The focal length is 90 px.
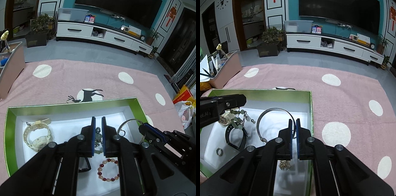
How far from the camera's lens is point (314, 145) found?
7.2cm

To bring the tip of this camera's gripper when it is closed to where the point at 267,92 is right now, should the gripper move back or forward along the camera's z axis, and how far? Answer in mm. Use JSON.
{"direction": "forward", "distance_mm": 52}

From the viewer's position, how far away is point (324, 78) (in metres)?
0.323

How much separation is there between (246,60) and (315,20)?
4.996 feet

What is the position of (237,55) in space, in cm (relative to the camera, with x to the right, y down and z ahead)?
(-27.6, -19.7, 32.4)

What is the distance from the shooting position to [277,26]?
4.704ft

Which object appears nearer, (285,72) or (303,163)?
(303,163)

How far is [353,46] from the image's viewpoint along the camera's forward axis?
1247mm

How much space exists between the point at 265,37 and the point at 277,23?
39.9 centimetres

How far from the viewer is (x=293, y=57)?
4.744 feet

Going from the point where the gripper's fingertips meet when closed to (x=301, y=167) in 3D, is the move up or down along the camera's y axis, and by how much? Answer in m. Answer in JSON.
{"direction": "down", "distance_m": 0.096}

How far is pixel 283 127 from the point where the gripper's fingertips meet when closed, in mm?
81

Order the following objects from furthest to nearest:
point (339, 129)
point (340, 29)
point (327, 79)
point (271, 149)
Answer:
point (340, 29)
point (327, 79)
point (339, 129)
point (271, 149)

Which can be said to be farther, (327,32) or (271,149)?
(327,32)

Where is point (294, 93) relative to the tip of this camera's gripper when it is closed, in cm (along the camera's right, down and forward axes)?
(-0.4, -4.6, 4.9)

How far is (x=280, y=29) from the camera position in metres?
1.443

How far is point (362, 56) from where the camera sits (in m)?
1.323

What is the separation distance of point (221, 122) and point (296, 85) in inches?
10.00

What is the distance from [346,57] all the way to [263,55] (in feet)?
5.029

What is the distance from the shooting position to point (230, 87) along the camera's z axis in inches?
11.63

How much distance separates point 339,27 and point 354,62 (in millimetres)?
747

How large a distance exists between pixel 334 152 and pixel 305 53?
67.60 inches

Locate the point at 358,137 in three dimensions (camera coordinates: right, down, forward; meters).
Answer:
(0.149, 0.096, 0.175)

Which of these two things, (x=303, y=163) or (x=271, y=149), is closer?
(x=271, y=149)

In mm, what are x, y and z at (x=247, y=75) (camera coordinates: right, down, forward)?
(-211, -94, 340)

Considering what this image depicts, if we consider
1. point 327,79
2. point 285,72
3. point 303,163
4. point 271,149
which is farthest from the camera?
point 285,72

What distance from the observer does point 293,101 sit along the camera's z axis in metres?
0.195
